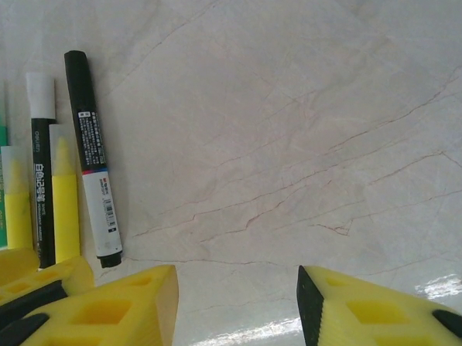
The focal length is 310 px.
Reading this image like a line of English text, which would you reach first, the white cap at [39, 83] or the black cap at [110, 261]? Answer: the white cap
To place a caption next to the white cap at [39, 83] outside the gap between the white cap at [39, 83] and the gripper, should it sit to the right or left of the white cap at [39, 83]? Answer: left
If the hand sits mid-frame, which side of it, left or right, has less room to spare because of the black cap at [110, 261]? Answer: left
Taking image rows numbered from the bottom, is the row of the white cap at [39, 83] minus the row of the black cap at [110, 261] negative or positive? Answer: positive
